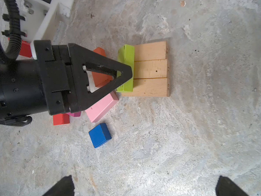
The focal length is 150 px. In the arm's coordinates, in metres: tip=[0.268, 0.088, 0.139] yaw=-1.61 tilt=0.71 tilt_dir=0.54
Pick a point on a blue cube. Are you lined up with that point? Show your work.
Blue cube: at (99, 135)
Going straight down, the gripper lands at: (181, 148)
Offset right in the image ≈ -0.134 m
Offset up in the image ≈ 0.013 m
Image right, in the arm's axes = (cos(yaw), sin(yaw)) = (cos(-1.61), sin(-1.61)) = (-0.039, -0.999)
Image up, in the arm's axes = (-sin(yaw), cos(yaw)) = (0.999, -0.039)
Move = offset right × image right + offset up × image up = -0.134 × (-0.039, -0.999) + 0.013 × (0.999, -0.039) = (0.018, 0.133) m
Goal = tip + move = (0.268, 0.088) + (0.018, 0.133) = (0.286, 0.221) m
Distance to move = √(0.018² + 0.133²) = 0.134 m
Lined up (within 0.02 m)? 0.134 ≥ 0.02, so no
